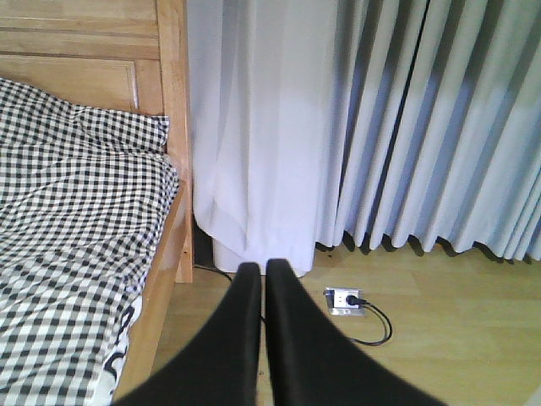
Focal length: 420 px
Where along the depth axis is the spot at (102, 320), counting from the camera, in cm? 58.8 cm
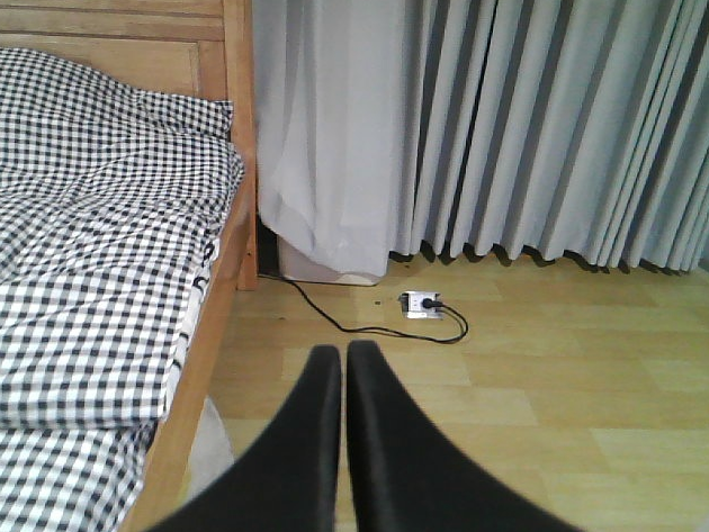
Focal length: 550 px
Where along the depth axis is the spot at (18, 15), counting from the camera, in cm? 129.6 cm
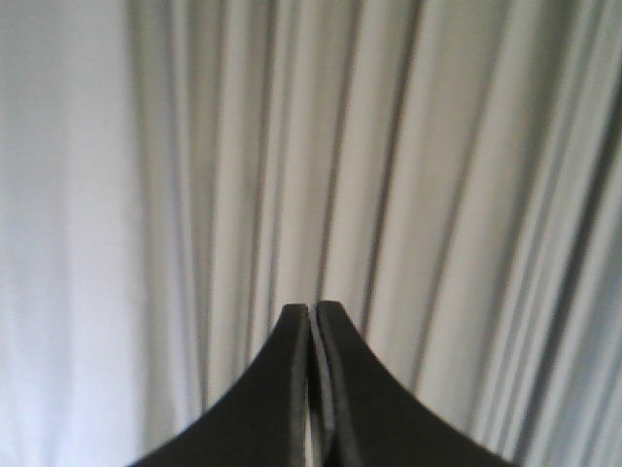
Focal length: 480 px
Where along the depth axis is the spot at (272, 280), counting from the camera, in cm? 102.4 cm
